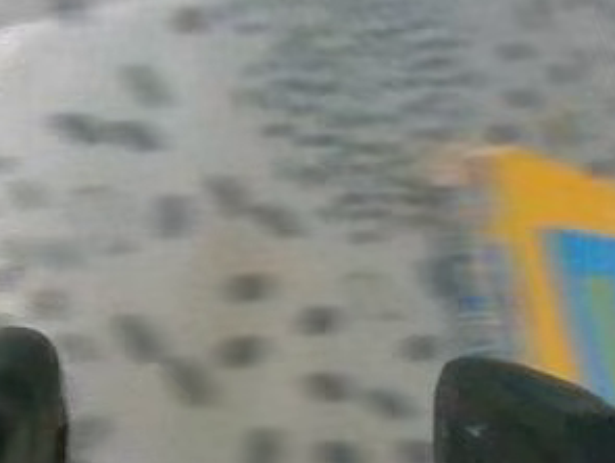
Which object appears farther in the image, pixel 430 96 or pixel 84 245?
pixel 430 96

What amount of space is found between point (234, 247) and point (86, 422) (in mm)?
40

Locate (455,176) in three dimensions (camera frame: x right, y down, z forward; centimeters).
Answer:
(2.8, -1.0, 17.3)

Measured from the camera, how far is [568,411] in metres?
0.080

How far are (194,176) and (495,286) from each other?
0.208 feet

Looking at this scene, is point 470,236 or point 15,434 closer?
point 15,434

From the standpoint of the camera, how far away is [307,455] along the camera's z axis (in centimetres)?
12.6

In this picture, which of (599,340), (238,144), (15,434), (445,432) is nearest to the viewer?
(15,434)

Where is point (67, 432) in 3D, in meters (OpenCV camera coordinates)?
(-0.031, 0.026, 0.105)

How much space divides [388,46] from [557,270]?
2.22 inches

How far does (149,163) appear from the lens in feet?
0.438

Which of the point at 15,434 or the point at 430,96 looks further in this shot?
the point at 430,96

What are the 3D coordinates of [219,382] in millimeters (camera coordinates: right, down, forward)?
(-13, 22, 123)

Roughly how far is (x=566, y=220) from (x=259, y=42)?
7.6 cm

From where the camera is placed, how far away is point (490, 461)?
0.089 metres

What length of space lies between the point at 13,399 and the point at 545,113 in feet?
0.489

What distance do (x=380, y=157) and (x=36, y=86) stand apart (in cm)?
6.5

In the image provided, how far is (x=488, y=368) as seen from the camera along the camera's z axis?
0.330 ft

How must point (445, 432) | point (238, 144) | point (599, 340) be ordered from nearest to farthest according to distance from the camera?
1. point (445, 432)
2. point (238, 144)
3. point (599, 340)

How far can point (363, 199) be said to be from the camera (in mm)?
156

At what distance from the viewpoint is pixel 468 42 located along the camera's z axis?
19.5 centimetres

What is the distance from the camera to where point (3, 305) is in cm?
11.0

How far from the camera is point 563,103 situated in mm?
207
